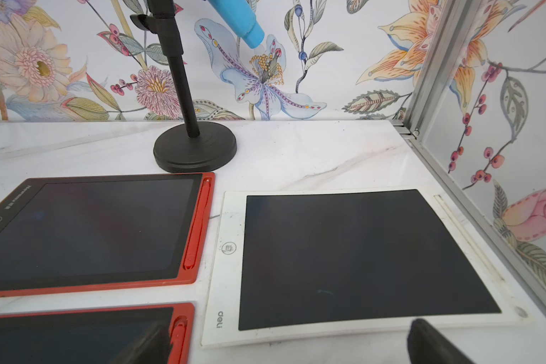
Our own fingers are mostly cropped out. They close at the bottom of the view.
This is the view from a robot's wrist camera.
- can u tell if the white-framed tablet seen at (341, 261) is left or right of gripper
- Right.
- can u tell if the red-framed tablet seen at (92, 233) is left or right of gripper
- Left.
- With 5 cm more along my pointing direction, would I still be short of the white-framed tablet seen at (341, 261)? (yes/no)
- Yes.
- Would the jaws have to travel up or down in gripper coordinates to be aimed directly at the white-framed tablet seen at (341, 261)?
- Down.
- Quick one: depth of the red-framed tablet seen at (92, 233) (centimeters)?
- Around 23.2 cm.
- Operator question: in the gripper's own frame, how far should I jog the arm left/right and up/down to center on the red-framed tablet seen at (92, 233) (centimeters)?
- 18.9 cm to the left, then 3.9 cm down.
